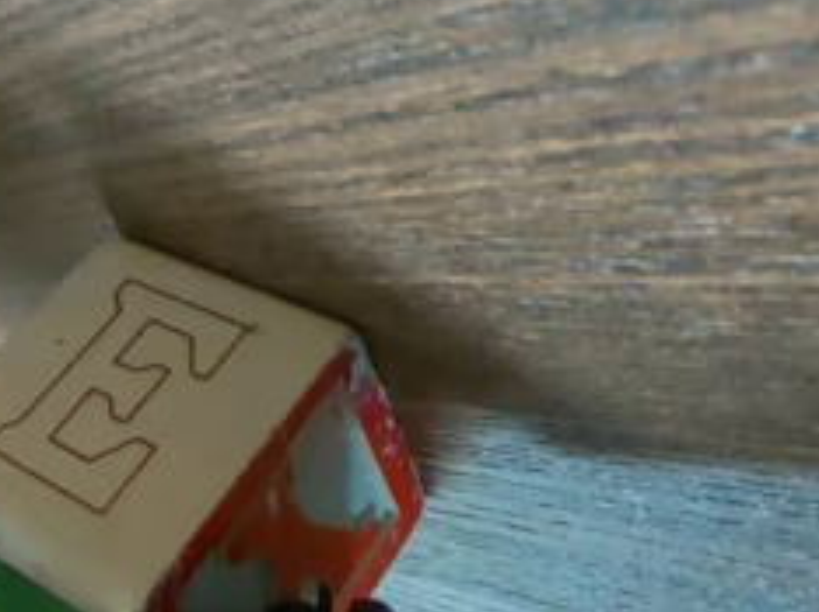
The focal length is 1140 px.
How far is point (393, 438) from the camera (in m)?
0.101
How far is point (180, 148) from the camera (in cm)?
9.1
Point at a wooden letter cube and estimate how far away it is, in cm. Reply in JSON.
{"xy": [159, 452], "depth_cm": 8.9}
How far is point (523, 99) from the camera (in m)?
0.062
